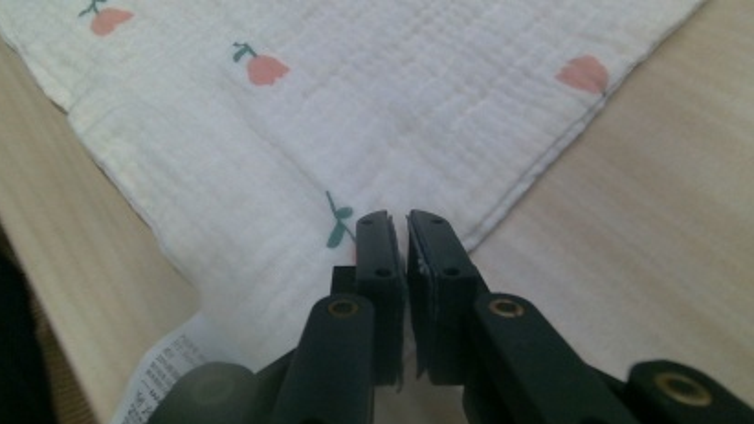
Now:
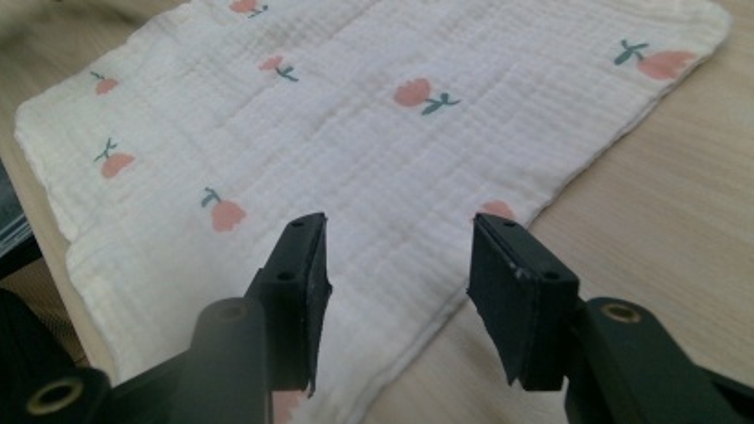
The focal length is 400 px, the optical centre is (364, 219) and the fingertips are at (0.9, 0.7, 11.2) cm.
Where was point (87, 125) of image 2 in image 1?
out of view
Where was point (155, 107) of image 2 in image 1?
out of view
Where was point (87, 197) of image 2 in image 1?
[77, 56]
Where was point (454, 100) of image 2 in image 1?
out of view
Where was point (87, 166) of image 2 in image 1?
[69, 22]
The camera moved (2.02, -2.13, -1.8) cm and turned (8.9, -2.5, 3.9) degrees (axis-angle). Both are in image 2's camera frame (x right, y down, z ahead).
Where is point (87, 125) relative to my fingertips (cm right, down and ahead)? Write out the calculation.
In image 1: out of view, so can't triangulate
Estimated depth ≈ 22.5 cm
Right of the camera ≈ -15.8 cm
Down from the camera ≈ -5.3 cm
From the fingertips = (right, down, depth) − fingertips = (-15.8, -5.3, 22.5) − (0.9, 0.7, 11.2) = (-16.7, -6.0, 11.3) cm
Between the fingers? no
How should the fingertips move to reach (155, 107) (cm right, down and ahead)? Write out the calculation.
In image 1: out of view, so can't triangulate
Estimated depth ≈ 21.7 cm
Right of the camera ≈ -11.5 cm
Down from the camera ≈ -6.1 cm
From the fingertips = (right, down, depth) − fingertips = (-11.5, -6.1, 21.7) − (0.9, 0.7, 11.2) = (-12.4, -6.8, 10.5) cm
Between the fingers? no
